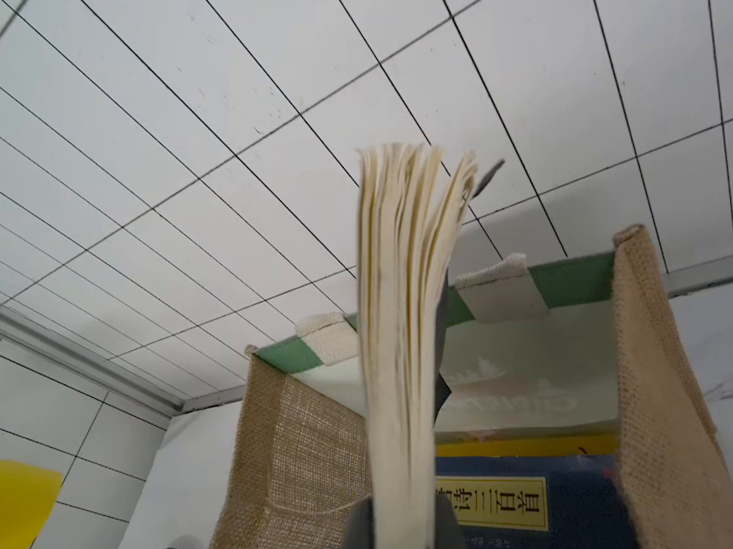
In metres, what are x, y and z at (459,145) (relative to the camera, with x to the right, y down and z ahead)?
(0.077, -0.098, 0.353)

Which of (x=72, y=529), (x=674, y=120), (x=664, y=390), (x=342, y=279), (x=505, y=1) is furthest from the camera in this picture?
(x=72, y=529)

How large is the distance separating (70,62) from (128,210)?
0.504 feet

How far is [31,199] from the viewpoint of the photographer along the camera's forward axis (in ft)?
1.626

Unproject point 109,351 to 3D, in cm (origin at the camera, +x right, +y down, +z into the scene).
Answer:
(-41.0, 11.6, 75.3)

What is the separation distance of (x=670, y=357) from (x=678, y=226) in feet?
0.800

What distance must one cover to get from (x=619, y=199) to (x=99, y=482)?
2.734 feet

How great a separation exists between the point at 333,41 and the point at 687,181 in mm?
295

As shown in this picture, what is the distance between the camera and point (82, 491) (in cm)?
72.7

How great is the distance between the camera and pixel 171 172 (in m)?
0.431

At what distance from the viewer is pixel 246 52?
0.328m

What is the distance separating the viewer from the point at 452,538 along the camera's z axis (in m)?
0.078

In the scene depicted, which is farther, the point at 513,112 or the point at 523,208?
the point at 523,208

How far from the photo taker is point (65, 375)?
2.470 ft

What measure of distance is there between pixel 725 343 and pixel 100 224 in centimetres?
61.7

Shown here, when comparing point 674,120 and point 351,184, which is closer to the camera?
point 674,120

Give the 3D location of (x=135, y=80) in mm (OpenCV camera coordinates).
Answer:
(-179, -142, 362)

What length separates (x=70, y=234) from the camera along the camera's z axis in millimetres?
532

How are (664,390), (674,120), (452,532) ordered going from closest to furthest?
(452,532)
(664,390)
(674,120)

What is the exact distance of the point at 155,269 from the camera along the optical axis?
556 mm

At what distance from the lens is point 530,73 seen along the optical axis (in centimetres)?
29.9

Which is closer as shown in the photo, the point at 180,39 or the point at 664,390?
the point at 664,390

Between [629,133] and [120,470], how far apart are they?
86.0cm
